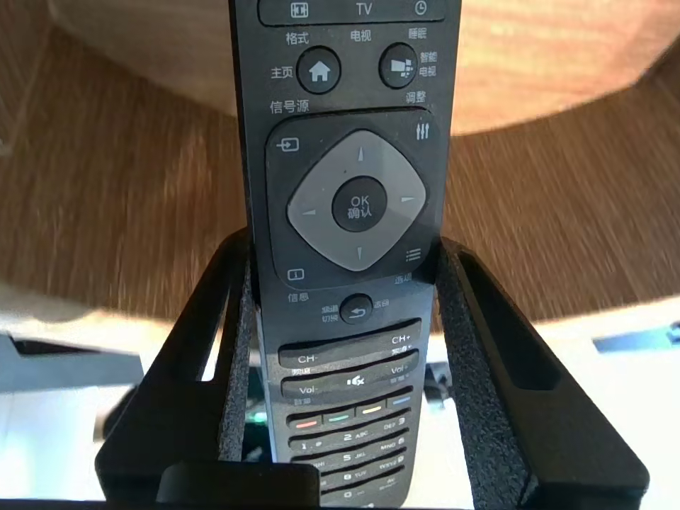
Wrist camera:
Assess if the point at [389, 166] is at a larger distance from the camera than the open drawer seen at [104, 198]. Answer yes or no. no
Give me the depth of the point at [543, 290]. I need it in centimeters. It's 18.0 centimeters away.
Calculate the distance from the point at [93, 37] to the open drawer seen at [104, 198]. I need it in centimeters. approx 6.8 centimeters
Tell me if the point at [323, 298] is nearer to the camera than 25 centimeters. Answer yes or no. yes
